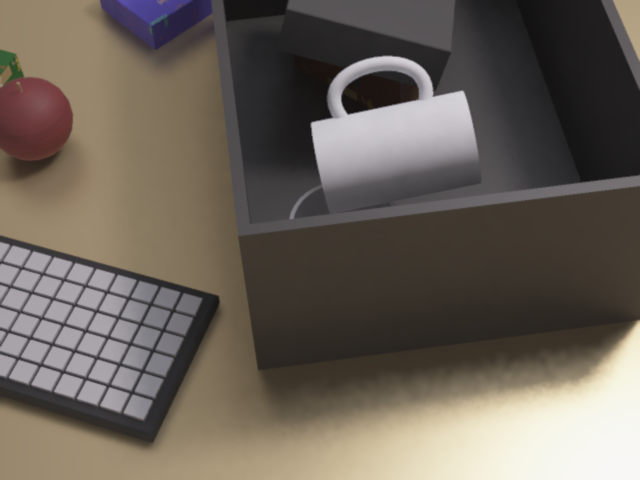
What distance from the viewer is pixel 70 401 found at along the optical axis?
0.831 meters

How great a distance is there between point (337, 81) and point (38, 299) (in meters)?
0.293

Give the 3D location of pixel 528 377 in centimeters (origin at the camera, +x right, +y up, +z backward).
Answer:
(15.7, -10.4, -84.7)

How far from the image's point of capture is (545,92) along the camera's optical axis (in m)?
1.021

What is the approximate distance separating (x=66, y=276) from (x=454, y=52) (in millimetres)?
418

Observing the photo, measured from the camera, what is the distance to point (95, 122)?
1.020 meters

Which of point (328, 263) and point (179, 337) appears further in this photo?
point (179, 337)

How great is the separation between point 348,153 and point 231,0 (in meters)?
0.340

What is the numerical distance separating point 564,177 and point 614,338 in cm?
16.1

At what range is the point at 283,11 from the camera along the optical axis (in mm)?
1090

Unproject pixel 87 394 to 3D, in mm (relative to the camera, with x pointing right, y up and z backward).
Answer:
(-172, -114, -831)

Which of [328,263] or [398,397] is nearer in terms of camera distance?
[328,263]

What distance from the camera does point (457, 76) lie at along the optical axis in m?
1.036

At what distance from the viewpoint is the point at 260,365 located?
2.798 ft

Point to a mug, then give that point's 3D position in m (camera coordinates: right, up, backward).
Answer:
(394, 143), at (0.053, 0.068, -0.792)

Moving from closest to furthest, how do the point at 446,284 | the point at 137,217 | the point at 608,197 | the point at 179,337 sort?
the point at 608,197 < the point at 446,284 < the point at 179,337 < the point at 137,217

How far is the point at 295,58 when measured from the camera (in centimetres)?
104.0

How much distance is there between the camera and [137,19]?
106.2 cm
